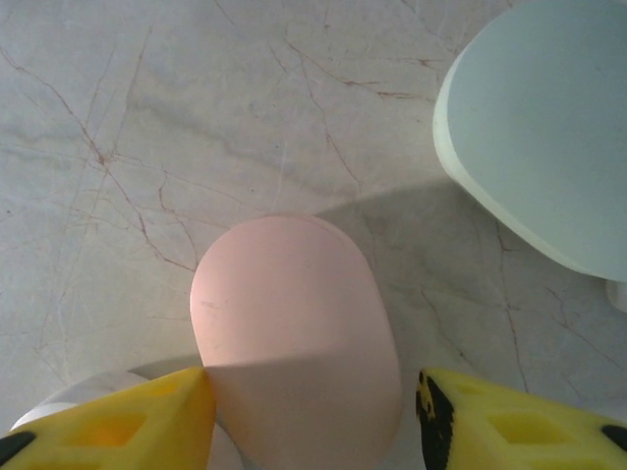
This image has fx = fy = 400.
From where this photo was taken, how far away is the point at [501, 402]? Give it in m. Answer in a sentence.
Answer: The z-distance from the camera to the point at [501, 402] is 0.072 m.
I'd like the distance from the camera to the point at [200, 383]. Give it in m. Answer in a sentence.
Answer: The camera is separated from the point at [200, 383] by 0.083 m.
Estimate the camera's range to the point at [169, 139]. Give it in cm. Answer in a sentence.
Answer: The distance between the lens and the point at [169, 139] is 10.7 cm.
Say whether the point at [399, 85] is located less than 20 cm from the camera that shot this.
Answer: Yes.
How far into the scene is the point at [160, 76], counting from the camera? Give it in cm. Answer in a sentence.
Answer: The point at [160, 76] lies at roughly 10.6 cm from the camera.
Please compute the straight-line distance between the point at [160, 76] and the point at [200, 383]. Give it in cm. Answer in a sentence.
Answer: A string stretched from the point at [160, 76] to the point at [200, 383] would measure 7.8 cm.
